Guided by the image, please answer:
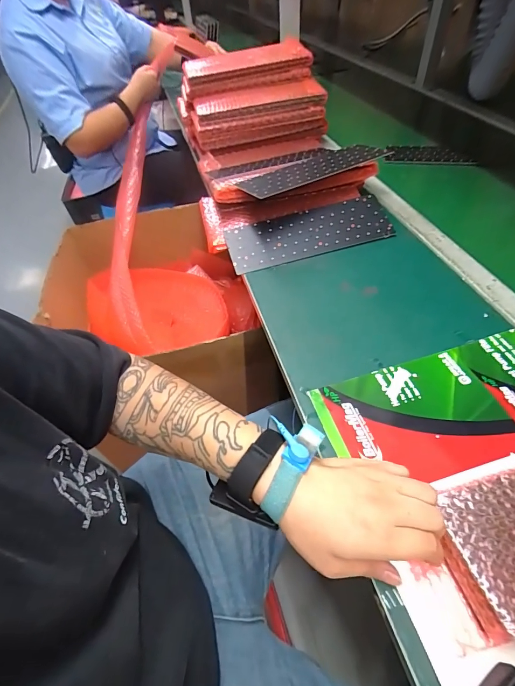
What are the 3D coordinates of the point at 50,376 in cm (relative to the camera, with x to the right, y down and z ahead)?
(-16.4, 2.7, 27.0)

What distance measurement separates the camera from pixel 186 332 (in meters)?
0.957

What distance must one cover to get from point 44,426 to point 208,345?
1.539ft

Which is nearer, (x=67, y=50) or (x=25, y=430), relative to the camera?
(x=25, y=430)

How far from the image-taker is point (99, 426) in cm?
33.1

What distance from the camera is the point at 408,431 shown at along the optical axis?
0.363 metres

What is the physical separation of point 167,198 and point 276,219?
1101 mm

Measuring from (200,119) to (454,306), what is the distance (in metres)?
0.664

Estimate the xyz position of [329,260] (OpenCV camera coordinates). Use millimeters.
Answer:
(121, -137, 581)

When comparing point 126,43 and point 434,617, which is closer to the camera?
point 434,617

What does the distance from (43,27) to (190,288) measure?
2.624ft

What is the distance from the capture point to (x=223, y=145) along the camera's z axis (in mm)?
808

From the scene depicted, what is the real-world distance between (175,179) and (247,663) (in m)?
1.525

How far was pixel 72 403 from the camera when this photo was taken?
0.933 feet

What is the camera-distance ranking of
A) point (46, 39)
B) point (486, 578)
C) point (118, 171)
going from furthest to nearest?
point (118, 171), point (46, 39), point (486, 578)

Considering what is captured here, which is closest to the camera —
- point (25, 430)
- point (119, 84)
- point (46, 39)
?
point (25, 430)

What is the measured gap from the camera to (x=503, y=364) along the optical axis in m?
0.411

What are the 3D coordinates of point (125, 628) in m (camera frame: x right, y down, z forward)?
(-0.087, 0.187, 0.216)

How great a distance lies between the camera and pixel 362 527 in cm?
24.6

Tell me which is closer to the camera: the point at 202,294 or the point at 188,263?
the point at 202,294

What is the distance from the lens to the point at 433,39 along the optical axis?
43.39 inches

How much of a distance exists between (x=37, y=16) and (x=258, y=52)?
2.104ft

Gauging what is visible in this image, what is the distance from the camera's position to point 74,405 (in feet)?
0.937
